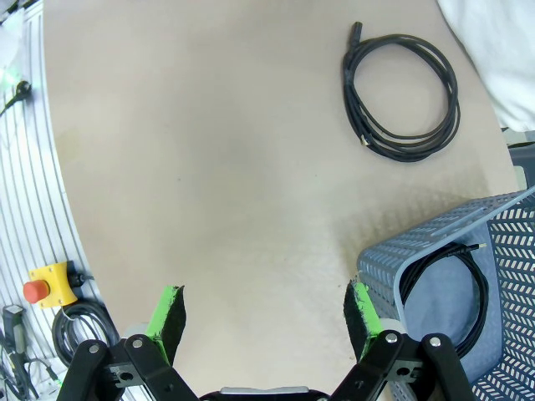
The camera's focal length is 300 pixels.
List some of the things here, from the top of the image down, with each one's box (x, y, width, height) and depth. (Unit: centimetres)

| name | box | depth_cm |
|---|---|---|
| coiled black cable | [343, 23, 118, 139] | 32.8 |
| blue plastic basket | [357, 187, 178, 214] | 32.7 |
| coiled black cable | [400, 242, 89, 116] | 32.3 |
| coiled black cable | [52, 301, 68, 66] | 44.7 |

